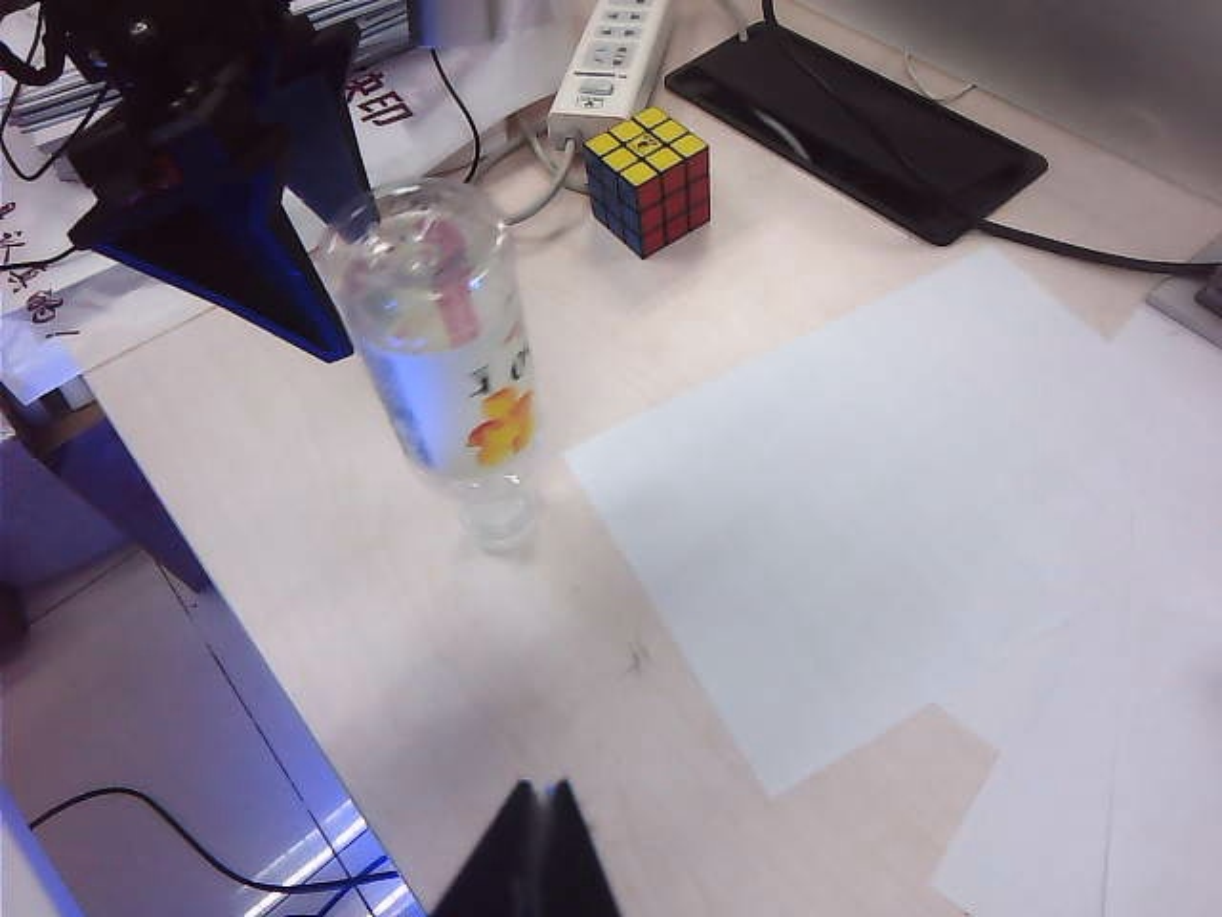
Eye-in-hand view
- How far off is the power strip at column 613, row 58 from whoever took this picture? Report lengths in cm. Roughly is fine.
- 63cm.
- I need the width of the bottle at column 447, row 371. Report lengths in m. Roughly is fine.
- 0.06m.
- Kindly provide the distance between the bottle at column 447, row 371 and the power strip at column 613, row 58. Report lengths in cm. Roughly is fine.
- 41cm.
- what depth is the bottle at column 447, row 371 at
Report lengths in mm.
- 314mm.
